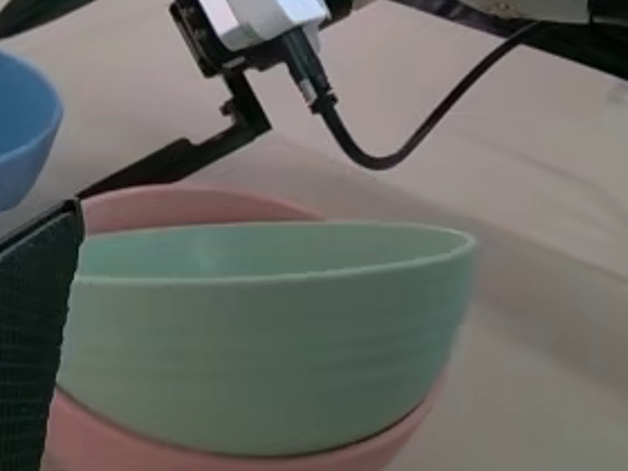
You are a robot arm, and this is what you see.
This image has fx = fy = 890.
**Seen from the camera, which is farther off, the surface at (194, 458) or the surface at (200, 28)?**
the surface at (200, 28)

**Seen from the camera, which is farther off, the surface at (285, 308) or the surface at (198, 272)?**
the surface at (198, 272)

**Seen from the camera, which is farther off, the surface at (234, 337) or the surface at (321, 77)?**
the surface at (321, 77)

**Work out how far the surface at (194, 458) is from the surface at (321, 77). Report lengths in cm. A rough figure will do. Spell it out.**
eighteen centimetres

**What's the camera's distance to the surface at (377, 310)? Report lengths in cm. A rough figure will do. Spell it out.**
twenty centimetres

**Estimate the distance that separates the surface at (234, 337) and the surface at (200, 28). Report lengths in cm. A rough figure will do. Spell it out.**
nineteen centimetres

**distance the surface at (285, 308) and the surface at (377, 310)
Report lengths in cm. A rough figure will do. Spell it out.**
two centimetres

